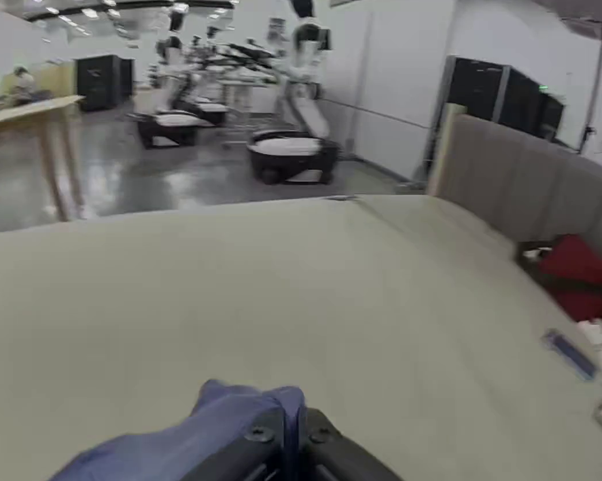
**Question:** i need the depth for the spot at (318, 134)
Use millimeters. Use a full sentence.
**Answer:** In camera coordinates, the spot at (318, 134) has a depth of 2566 millimeters.

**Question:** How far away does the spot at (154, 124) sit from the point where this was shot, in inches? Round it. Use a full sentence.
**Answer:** The spot at (154, 124) sits 125 inches from the camera.

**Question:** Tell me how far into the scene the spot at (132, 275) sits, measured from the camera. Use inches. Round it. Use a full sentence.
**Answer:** From the lens, the spot at (132, 275) is about 23 inches away.

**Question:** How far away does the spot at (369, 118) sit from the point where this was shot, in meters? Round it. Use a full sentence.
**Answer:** The z-distance from the camera to the spot at (369, 118) is 3.22 meters.

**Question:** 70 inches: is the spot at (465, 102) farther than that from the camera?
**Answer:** yep

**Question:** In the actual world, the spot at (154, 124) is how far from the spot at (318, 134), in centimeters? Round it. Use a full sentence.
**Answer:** A straight line from the spot at (154, 124) to the spot at (318, 134) would be 184 centimeters long.

